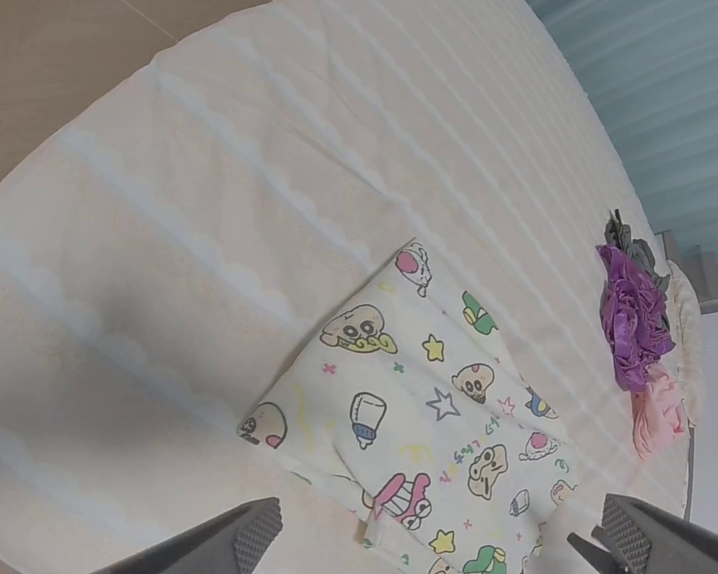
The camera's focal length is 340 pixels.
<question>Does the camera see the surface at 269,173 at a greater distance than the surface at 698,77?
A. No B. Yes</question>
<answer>A</answer>
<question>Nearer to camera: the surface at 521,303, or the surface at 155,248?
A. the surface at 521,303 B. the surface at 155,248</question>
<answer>B</answer>
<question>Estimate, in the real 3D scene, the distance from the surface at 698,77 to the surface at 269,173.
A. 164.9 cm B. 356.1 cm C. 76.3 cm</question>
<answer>A</answer>
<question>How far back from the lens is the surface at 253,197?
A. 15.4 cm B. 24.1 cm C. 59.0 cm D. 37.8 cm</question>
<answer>B</answer>
